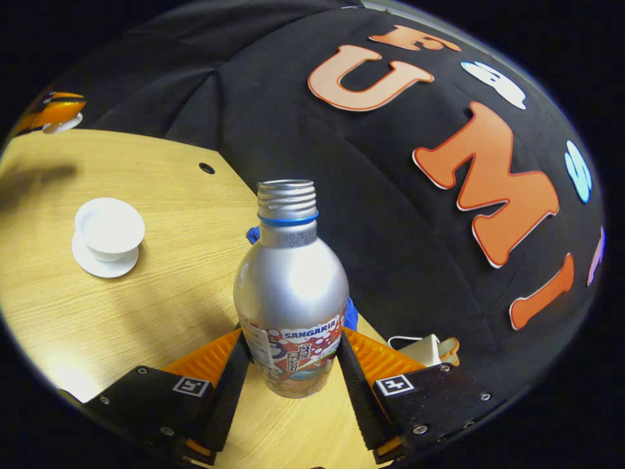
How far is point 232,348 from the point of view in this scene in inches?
3.84

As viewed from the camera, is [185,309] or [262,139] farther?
[262,139]

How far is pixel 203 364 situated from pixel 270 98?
0.559 meters

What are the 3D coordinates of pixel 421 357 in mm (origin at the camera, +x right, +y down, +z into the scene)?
(214, 256, 288)

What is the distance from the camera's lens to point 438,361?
25.3cm

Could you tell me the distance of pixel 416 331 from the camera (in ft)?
1.198

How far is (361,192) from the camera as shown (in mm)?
370

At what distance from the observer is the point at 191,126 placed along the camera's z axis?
0.450 meters

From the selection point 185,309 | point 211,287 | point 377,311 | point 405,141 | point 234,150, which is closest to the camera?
point 185,309

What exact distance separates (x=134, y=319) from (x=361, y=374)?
0.201 meters

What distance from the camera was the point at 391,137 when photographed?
0.325m

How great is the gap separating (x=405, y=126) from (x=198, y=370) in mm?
448

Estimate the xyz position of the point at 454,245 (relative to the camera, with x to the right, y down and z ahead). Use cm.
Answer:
(25.8, 2.1, 31.2)

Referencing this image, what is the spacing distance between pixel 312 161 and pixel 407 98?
259mm

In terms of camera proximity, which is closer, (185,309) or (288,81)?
(185,309)

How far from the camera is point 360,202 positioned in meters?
0.375

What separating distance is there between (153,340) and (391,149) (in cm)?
45.8

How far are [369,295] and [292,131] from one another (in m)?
0.425

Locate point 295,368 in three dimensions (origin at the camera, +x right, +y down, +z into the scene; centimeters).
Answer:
(-0.7, 8.1, 9.0)

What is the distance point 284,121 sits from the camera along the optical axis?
0.407 metres

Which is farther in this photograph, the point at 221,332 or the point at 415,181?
the point at 415,181

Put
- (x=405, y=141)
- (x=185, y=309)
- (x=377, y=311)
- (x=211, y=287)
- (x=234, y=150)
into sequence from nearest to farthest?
(x=185, y=309) < (x=211, y=287) < (x=405, y=141) < (x=377, y=311) < (x=234, y=150)

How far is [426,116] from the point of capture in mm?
288
